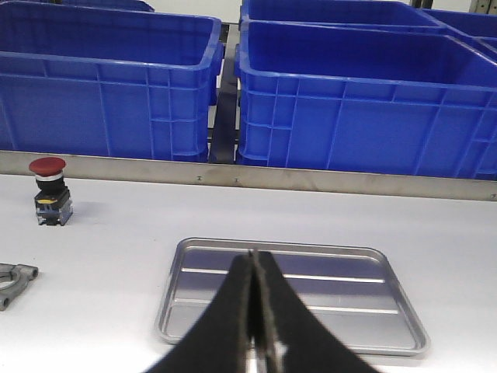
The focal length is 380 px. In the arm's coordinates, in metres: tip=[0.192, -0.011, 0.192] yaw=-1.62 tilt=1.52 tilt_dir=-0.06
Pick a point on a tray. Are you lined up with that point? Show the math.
Tray: at (342, 295)
Where the gripper would land if lowered vertically: below the image
Gap right in the image: about 0.098 m
Gap up in the image: about 0.212 m
Image right, in the arm's axes = (cos(yaw), sin(yaw)) = (cos(-1.62), sin(-1.62)) = (-0.049, -0.999)
Image up, in the arm's axes = (-sin(yaw), cos(yaw)) = (0.999, -0.049)
Move = gap right * image right + gap up * image up = 0.098 * (-0.049, -0.999) + 0.212 * (0.999, -0.049) = (0.207, -0.108) m
Goal = tip + move = (0.192, -0.011) + (0.207, -0.108) = (0.399, -0.119) m
Length of the move = sqrt(0.207^2 + (-0.108)^2) = 0.233 m
Lined up (within 0.02 m)? 0.233 >= 0.02, so no
